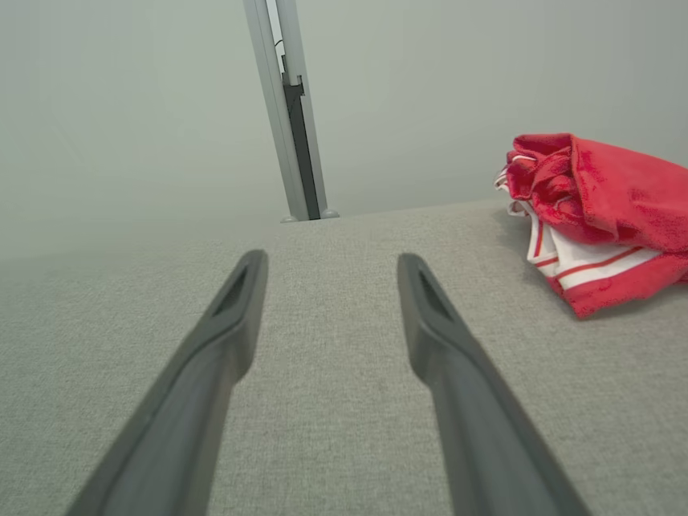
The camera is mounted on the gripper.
### From where this photo was taken, how far away is the point at x=109, y=116? Report lengths in meters.
0.695 metres

### Would you say the point at x=611, y=288 sits under 0.17 metres away from the camera?
no

### Is it the point at x=88, y=123 or the point at x=31, y=487 that's farther from the camera?
the point at x=88, y=123

